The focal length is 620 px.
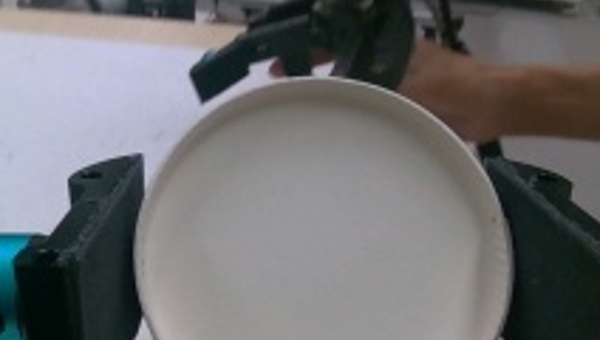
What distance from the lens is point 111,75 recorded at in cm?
51.9

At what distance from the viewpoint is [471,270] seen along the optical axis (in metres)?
0.084

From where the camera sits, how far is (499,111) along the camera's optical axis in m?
0.398

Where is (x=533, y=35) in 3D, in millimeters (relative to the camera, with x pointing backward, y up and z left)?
(-2843, 598, -1035)

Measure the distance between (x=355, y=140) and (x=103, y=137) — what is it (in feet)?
1.229

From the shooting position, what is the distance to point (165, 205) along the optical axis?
8.2 cm

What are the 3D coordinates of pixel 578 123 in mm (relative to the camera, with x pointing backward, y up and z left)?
(-403, 29, -175)

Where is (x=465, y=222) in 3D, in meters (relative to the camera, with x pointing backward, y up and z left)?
(-0.086, -0.007, -0.022)

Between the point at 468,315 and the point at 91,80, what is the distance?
0.480m

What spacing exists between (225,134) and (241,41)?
31.7 cm

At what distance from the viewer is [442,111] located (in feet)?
1.294

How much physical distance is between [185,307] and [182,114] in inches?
15.82

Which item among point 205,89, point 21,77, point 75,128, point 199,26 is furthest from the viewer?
point 199,26

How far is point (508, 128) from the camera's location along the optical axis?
0.410 m

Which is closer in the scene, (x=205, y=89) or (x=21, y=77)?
(x=205, y=89)

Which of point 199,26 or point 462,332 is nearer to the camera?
point 462,332

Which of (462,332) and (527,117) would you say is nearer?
(462,332)

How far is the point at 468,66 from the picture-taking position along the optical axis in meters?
0.393

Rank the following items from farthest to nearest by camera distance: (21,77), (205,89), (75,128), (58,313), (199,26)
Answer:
(199,26) > (21,77) > (75,128) > (205,89) > (58,313)

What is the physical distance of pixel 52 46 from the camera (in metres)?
0.566

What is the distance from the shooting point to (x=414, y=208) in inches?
3.37
